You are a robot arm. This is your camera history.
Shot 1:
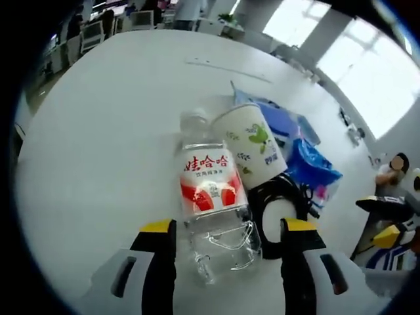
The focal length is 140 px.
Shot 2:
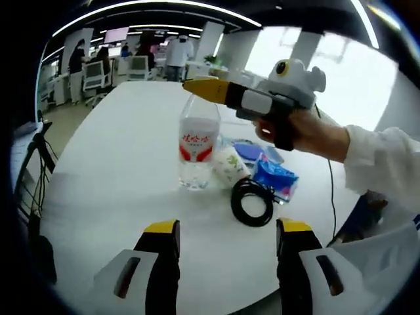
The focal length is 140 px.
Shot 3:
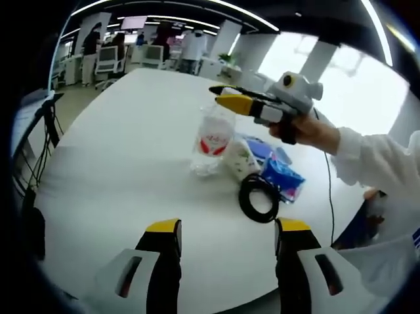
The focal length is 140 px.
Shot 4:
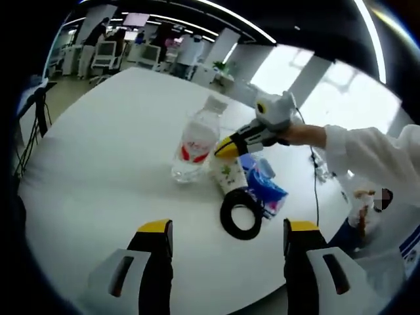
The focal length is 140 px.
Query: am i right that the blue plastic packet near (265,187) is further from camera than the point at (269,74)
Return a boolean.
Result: False
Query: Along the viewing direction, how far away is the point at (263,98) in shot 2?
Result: About 5.4 inches.
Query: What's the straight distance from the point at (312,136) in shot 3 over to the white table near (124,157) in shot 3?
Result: About 15.1 inches.
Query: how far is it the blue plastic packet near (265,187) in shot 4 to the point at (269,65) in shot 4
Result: About 174.3 inches.
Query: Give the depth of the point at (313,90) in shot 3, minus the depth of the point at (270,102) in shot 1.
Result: -4.4 inches.
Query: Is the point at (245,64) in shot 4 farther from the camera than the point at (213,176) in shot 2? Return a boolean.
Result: True
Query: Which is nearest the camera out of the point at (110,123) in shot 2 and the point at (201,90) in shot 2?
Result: The point at (201,90) in shot 2.
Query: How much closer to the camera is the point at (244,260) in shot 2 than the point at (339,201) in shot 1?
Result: 1.4 inches.
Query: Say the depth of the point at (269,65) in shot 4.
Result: About 130.7 inches.
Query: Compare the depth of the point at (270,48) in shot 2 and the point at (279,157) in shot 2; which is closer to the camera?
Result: The point at (279,157) in shot 2.
